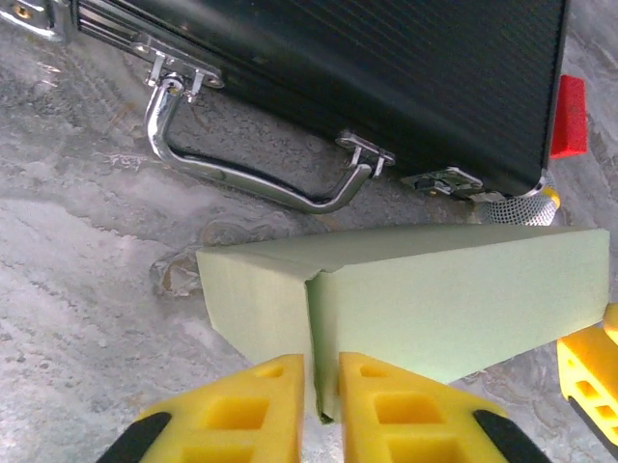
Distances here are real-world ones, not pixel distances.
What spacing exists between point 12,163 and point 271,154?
10.9 centimetres

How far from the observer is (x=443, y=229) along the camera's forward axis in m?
0.19

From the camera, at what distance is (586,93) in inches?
14.31

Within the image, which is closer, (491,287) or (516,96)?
(491,287)

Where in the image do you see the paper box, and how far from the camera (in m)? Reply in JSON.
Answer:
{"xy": [454, 300], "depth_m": 0.118}

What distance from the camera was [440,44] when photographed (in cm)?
16.9

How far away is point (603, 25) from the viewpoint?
1.250 ft

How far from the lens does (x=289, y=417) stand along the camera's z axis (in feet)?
0.20

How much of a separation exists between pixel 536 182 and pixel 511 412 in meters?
0.20

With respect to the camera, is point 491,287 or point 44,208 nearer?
point 491,287

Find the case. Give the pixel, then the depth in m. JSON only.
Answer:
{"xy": [386, 58], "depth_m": 0.154}

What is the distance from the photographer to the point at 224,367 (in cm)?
18.4

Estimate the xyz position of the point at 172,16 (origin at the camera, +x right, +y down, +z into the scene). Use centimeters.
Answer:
(-4.6, -7.0, 12.1)

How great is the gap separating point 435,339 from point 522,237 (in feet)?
0.18

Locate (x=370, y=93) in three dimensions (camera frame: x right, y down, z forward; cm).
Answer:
(2.3, -5.6, 15.3)

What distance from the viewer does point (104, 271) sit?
0.522ft

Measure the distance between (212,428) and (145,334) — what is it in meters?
0.12

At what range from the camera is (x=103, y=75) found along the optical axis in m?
0.16

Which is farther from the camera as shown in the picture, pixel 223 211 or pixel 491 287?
pixel 223 211

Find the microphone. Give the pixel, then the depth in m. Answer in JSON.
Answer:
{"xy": [517, 208], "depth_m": 0.239}
